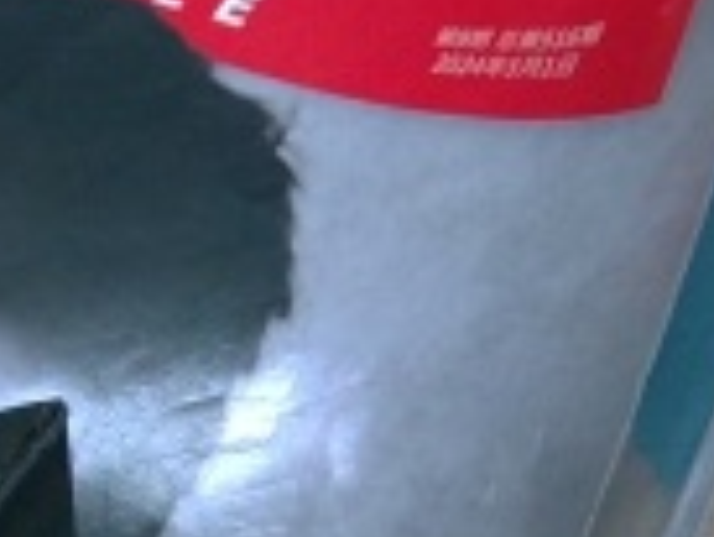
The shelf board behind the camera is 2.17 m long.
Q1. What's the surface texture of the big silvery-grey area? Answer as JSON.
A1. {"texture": "slightly wrinkled"}

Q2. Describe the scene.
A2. A blurry close-up shows a silvery, slightly wrinkled surface with a red printed band along the top. A large dark area with a ragged edge covers the left side, and a dark angular shape pokes in at the lower left. A strip of teal is visible at the right edge.

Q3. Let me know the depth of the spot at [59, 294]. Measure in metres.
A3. 0.13

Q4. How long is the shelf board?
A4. 2.17 m

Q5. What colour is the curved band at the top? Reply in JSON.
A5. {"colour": "red"}

